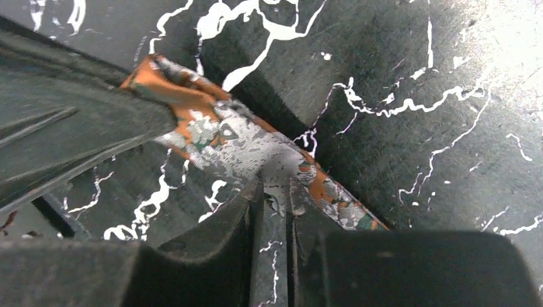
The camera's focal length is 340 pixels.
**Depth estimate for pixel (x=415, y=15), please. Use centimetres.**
12.4

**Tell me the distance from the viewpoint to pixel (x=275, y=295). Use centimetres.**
19.9

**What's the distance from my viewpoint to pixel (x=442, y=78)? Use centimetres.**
12.7

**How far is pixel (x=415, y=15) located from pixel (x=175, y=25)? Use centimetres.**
11.2

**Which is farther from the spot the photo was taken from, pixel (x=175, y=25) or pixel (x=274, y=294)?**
pixel (x=274, y=294)

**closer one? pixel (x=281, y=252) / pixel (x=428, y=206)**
pixel (x=428, y=206)

